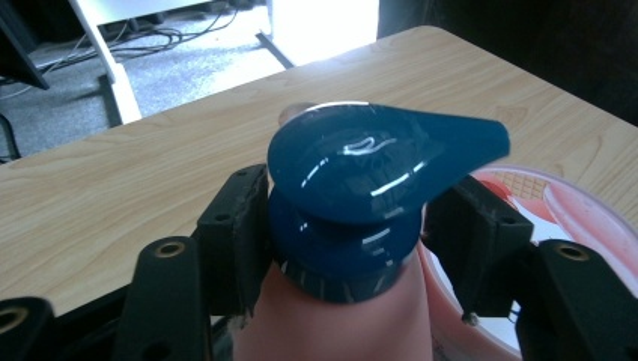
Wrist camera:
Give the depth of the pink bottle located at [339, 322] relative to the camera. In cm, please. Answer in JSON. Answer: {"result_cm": 7}
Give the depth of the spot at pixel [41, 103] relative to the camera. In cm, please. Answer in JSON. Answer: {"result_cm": 132}
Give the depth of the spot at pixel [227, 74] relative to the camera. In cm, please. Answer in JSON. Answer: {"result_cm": 146}
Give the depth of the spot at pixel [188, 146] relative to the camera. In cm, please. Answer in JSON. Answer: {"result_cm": 28}
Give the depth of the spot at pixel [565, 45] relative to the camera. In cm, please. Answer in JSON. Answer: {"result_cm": 102}
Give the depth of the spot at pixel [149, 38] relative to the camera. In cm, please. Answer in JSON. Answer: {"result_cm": 168}
